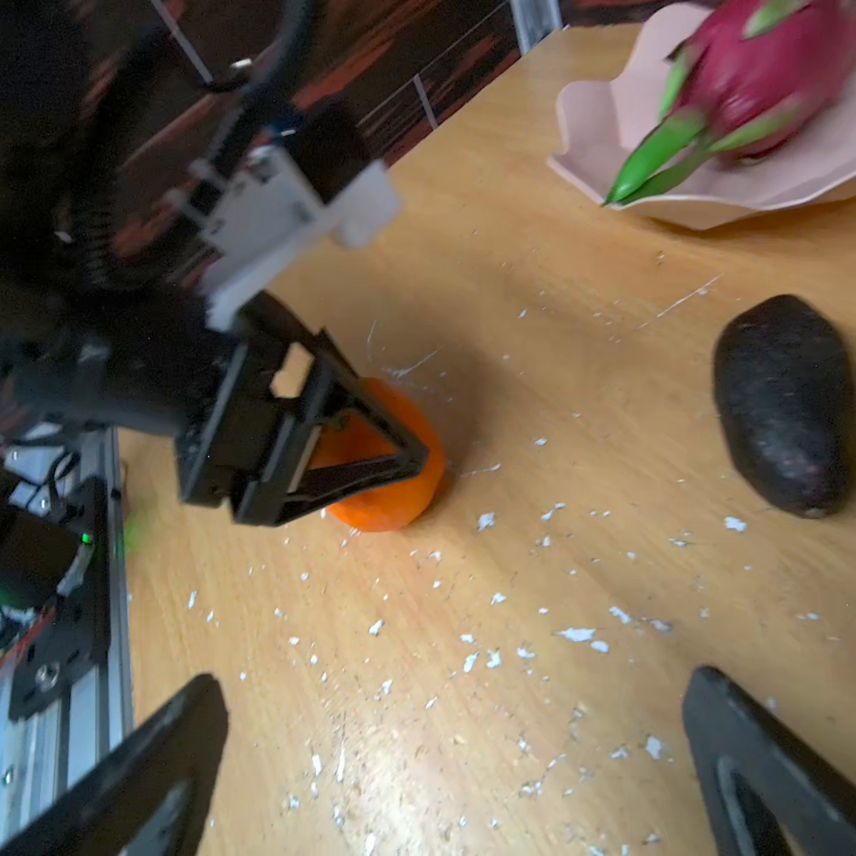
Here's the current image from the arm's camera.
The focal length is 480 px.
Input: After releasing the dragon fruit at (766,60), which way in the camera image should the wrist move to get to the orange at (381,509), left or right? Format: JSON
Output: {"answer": "left"}
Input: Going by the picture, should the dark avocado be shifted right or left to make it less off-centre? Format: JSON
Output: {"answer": "left"}
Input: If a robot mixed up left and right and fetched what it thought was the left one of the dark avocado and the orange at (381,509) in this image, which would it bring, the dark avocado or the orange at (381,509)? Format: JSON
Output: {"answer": "the dark avocado"}
